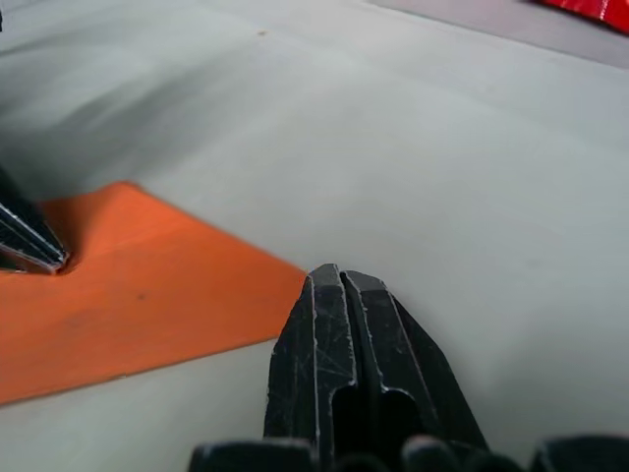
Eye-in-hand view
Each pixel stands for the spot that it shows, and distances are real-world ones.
[INFO] est. distance pixel [205, 288] to pixel [39, 395]: 4.6 centimeters
[INFO] line length pixel [103, 170] to pixel [392, 93]: 12.0 centimeters
[INFO] farther from lens, pixel [39, 395] or pixel [392, 93]: pixel [392, 93]
[INFO] pixel [86, 115] ↔ pixel [240, 194] distance: 8.9 centimeters
[INFO] distance camera to pixel [205, 288]: 10.8 centimeters
[INFO] pixel [240, 194] vs pixel [283, 123] nearer camera: pixel [240, 194]
